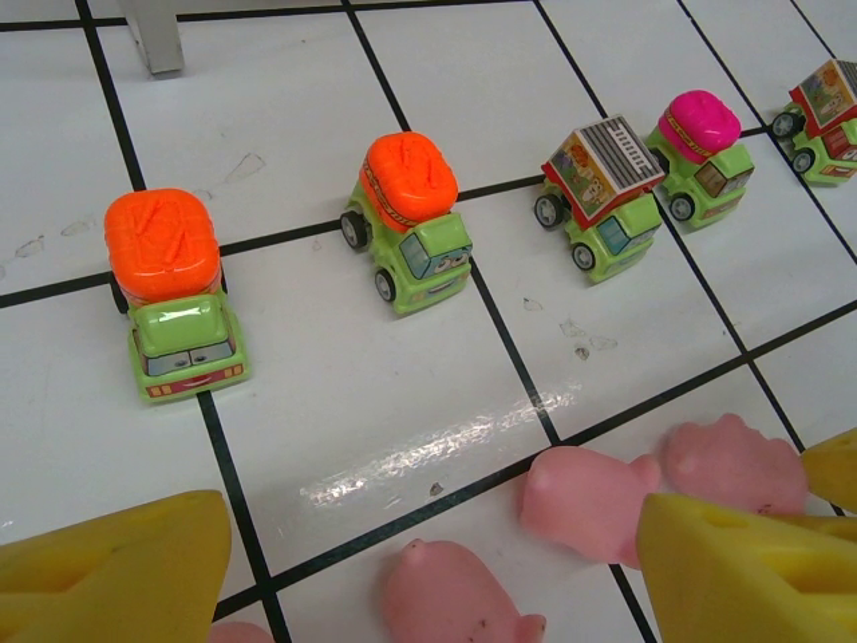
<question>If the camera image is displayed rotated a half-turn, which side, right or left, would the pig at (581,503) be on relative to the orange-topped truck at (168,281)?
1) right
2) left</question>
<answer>2</answer>
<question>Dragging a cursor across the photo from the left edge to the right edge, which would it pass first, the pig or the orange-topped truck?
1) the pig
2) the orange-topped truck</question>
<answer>2</answer>
